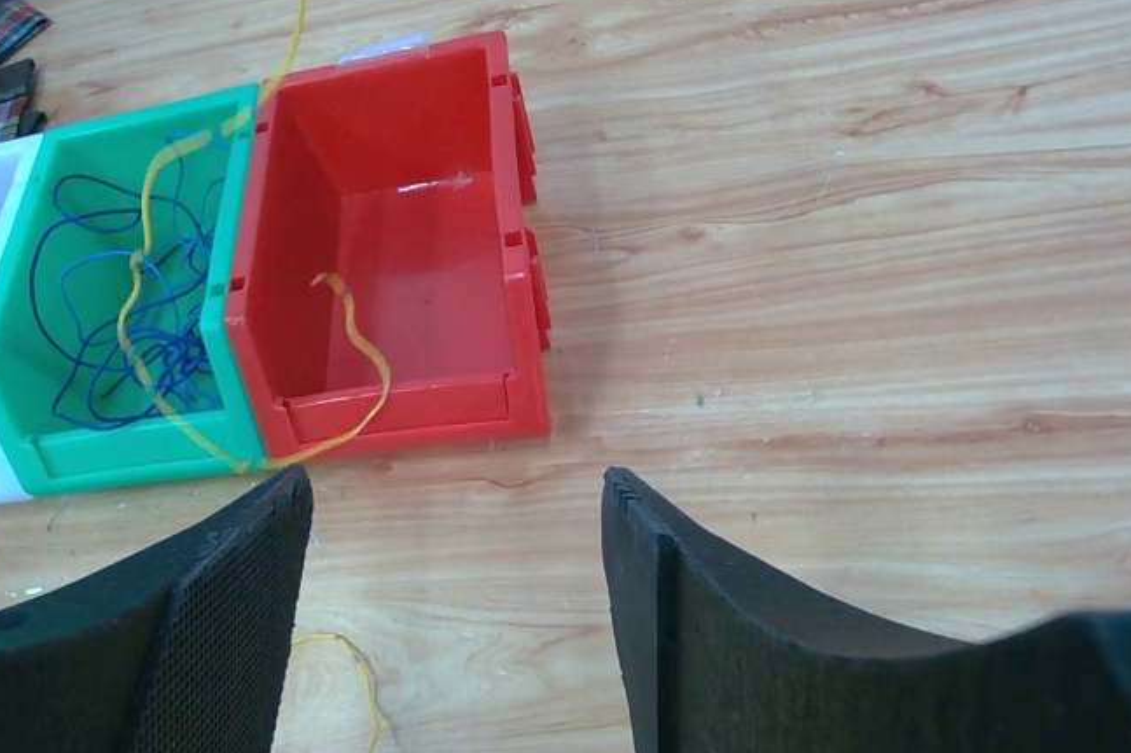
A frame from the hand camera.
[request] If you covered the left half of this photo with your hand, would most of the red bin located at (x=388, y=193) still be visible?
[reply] no
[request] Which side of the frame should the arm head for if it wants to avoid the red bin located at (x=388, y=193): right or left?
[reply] right
